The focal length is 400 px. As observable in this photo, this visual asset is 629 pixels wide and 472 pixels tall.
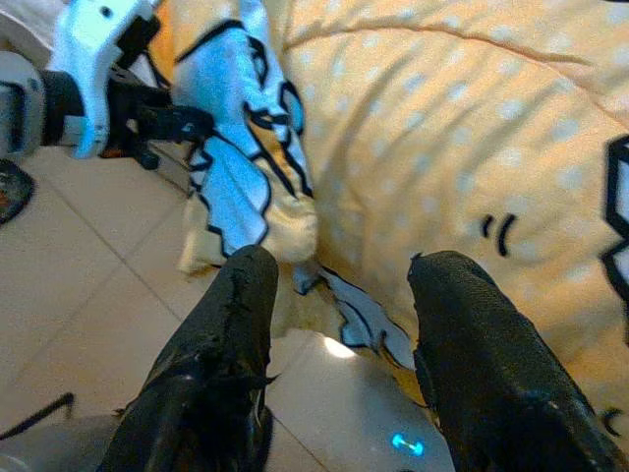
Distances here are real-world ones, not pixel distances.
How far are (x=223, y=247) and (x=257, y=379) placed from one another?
27.0 cm

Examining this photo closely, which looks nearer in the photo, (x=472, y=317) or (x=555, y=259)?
(x=472, y=317)

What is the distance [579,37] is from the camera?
7.69 inches

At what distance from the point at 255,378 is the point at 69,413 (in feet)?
3.367

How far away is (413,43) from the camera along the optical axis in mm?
236

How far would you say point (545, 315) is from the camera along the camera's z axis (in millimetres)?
208

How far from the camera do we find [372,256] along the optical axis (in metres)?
0.296

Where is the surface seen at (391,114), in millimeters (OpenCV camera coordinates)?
(48, -71, 240)

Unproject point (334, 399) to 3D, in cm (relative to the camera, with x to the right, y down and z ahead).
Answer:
(4.1, 31.2, 73.9)

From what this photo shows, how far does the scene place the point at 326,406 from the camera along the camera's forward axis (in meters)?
0.739

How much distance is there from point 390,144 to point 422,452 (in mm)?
607

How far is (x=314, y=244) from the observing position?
288 millimetres

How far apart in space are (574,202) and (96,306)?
1.033 metres

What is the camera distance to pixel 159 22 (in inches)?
10.04

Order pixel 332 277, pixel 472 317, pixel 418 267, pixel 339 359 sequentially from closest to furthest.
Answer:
pixel 472 317
pixel 418 267
pixel 332 277
pixel 339 359

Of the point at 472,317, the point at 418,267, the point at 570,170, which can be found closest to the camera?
the point at 472,317

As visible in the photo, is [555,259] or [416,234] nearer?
[555,259]

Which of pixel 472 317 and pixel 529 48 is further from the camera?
pixel 529 48

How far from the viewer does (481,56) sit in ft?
0.708

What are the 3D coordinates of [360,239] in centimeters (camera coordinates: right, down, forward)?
(3.5, 0.5, 29.4)

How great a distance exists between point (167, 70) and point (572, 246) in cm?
34.2

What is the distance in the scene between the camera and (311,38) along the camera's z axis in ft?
0.902

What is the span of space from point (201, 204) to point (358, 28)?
0.180 metres
